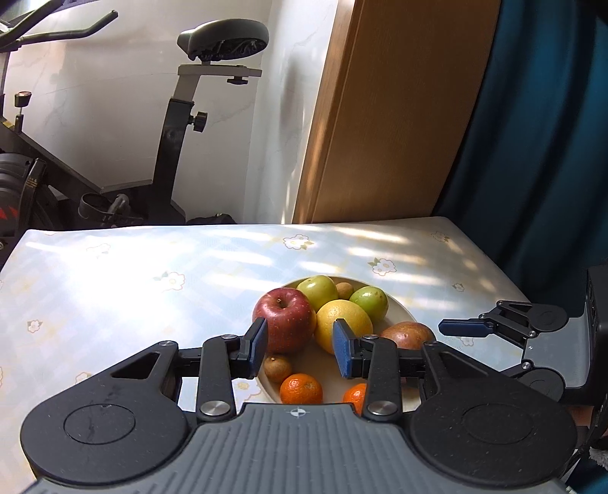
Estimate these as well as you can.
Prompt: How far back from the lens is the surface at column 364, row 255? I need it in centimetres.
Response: around 43.8 centimetres

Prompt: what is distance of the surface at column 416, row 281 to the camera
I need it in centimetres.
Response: around 40.9 centimetres

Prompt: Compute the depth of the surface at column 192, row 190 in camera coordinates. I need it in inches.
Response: around 39.7 inches

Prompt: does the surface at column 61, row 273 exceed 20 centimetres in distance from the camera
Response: yes

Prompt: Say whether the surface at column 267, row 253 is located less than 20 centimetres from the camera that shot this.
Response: no

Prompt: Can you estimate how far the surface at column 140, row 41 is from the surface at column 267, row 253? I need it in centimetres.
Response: around 82.9 centimetres

